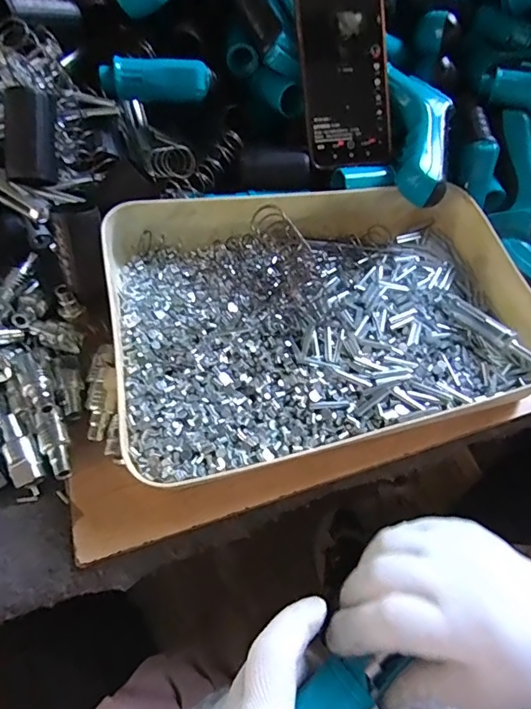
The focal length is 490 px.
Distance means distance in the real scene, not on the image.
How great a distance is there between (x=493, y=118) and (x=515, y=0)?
13.1 cm

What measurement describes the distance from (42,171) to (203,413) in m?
0.205

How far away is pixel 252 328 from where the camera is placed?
0.368 m

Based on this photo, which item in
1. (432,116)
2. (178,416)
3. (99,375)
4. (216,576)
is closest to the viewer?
(178,416)

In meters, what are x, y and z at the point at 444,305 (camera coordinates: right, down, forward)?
(0.157, -0.043, 0.416)

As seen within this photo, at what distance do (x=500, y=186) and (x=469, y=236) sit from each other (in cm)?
7.9

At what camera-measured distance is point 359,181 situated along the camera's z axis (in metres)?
0.432

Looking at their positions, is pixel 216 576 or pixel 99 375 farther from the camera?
pixel 216 576

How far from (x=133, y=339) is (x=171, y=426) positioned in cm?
7.5

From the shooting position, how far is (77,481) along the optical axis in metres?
0.344

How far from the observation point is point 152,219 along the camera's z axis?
394mm

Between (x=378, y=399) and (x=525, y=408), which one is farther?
(x=525, y=408)

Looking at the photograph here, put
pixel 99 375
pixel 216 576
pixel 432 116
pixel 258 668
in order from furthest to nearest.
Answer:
pixel 216 576 > pixel 432 116 > pixel 99 375 > pixel 258 668

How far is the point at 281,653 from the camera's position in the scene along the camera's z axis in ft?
0.776

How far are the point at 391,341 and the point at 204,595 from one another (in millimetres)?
604

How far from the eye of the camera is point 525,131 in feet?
1.490

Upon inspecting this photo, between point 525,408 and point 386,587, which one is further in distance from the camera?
point 525,408

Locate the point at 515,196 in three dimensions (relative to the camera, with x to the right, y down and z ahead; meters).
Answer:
(0.248, -0.156, 0.463)

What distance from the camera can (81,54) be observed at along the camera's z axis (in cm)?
43.8

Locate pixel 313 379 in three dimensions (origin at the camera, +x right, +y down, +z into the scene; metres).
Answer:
(0.034, 0.017, 0.337)

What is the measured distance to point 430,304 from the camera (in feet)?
1.372

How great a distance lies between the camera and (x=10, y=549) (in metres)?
0.326

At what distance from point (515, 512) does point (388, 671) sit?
70.1cm
